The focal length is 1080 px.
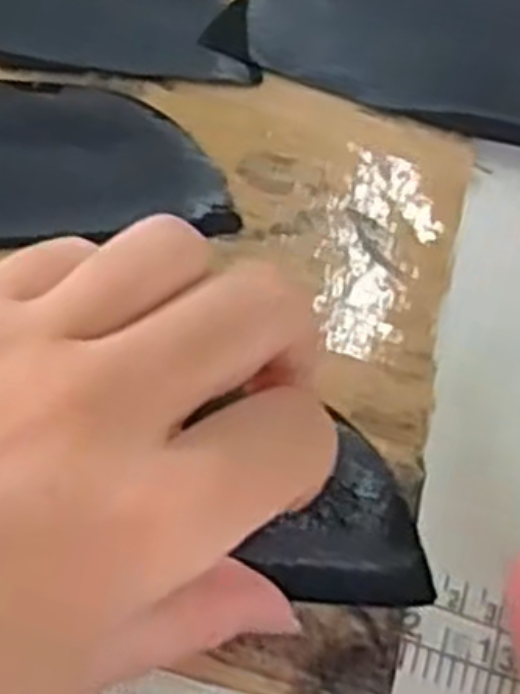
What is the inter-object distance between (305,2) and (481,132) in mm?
65

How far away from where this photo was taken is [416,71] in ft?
1.049

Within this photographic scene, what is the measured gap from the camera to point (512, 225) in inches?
12.65

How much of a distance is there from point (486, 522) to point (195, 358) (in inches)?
5.44

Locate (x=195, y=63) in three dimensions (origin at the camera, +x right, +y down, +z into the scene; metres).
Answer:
(-0.018, -0.083, 0.308)

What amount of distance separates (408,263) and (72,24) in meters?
0.119

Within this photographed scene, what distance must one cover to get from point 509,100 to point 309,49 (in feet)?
0.201

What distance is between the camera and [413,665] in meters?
0.293

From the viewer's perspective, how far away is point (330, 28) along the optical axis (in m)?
0.317

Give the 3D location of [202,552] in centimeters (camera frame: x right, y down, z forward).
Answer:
(-1.0, 3.4, 19.1)

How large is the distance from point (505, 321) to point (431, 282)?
25mm

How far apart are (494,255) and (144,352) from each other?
15.8cm

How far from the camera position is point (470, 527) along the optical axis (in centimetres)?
30.3

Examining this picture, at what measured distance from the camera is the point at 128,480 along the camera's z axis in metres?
0.179

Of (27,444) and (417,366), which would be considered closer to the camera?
(27,444)

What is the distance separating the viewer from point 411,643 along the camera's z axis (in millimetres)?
293

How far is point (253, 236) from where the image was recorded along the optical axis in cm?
30.1

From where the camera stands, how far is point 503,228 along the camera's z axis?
32.1 centimetres

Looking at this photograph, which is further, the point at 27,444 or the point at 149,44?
the point at 149,44

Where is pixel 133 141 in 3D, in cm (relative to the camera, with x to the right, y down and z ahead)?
(-3.5, -5.6, 29.2)
